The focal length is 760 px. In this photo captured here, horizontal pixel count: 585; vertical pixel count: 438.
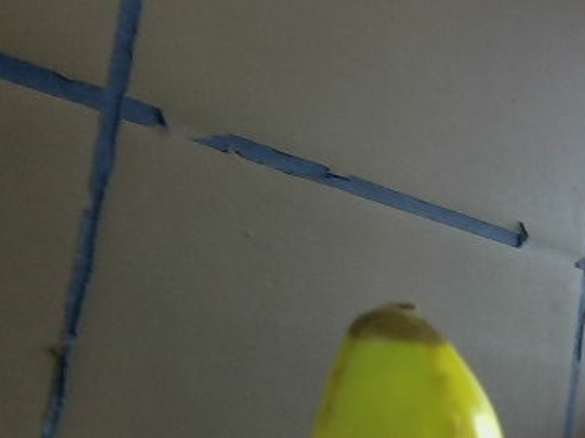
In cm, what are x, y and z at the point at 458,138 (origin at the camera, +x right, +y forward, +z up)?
(10.7, 48.5, 5.2)

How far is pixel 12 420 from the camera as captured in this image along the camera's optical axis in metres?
0.322

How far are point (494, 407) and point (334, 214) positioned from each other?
196 millimetres

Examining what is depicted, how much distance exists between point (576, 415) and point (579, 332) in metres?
0.065

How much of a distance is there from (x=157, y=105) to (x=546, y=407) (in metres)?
0.366

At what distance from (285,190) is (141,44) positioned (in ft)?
0.336

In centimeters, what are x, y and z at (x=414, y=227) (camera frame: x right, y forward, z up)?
(7.4, 46.1, -0.5)

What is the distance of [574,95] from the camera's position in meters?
0.563

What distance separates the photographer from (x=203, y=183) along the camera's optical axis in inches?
14.73

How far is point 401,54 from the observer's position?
453 mm

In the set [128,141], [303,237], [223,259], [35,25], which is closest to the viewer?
[35,25]

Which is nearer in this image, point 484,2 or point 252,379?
point 252,379

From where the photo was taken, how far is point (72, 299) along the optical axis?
33.6cm

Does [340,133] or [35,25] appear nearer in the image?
[35,25]

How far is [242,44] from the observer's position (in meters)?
0.387

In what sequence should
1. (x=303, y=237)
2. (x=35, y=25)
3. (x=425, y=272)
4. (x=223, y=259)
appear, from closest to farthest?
(x=35, y=25)
(x=223, y=259)
(x=303, y=237)
(x=425, y=272)

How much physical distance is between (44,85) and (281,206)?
131 millimetres

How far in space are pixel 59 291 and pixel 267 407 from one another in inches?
4.98

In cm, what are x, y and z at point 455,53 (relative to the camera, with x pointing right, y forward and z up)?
(10.4, 48.2, 10.6)

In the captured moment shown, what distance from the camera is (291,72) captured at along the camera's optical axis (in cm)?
40.5

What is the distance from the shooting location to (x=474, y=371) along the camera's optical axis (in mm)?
497

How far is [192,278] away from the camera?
371mm

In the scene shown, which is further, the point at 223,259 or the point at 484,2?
the point at 484,2
